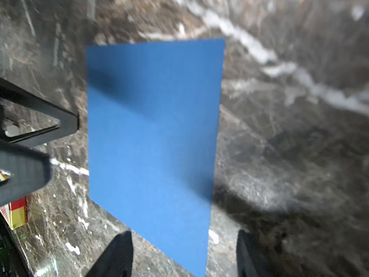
TCP correction for the blue paper seen at x=152, y=137 - Left: 0.018 m and up: 0.018 m.
the blue paper seen at x=152, y=137 ahead of fingertips along the tool axis - 0.051 m.
